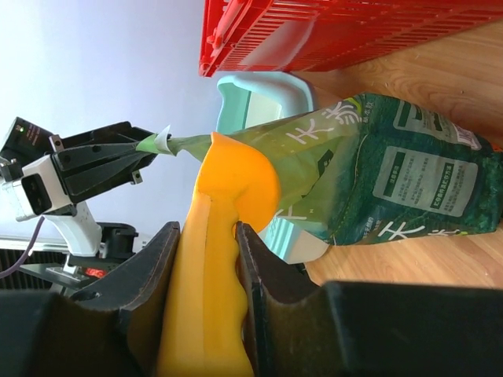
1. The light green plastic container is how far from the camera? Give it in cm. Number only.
86.8
